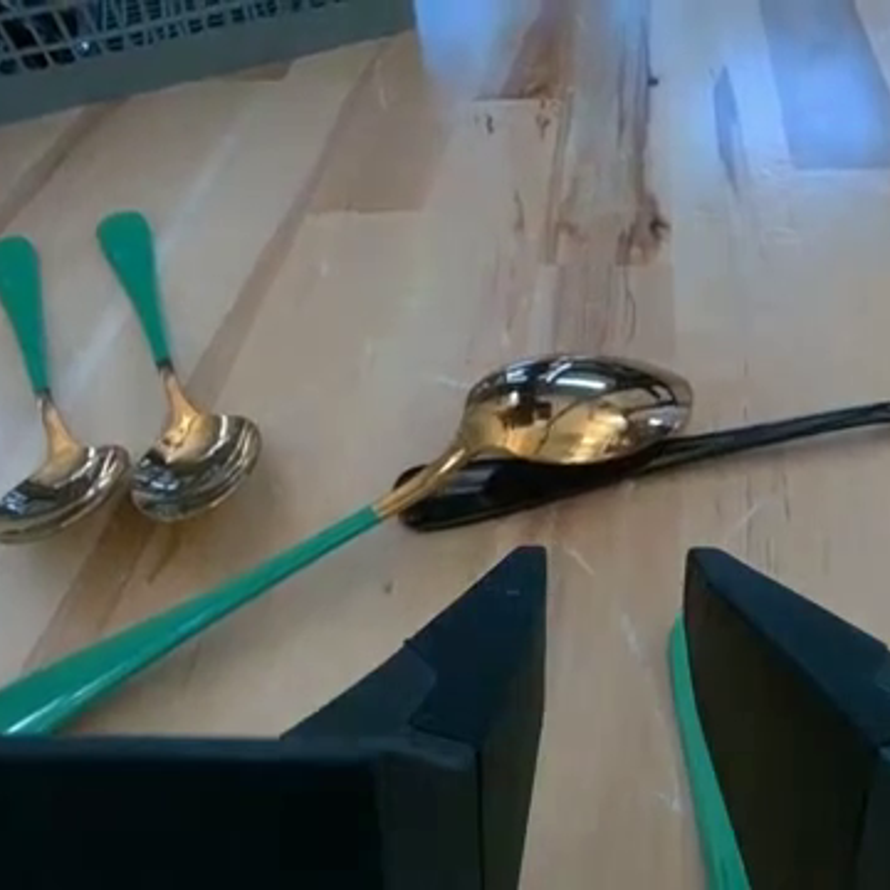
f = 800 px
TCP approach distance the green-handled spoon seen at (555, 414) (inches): 3.6
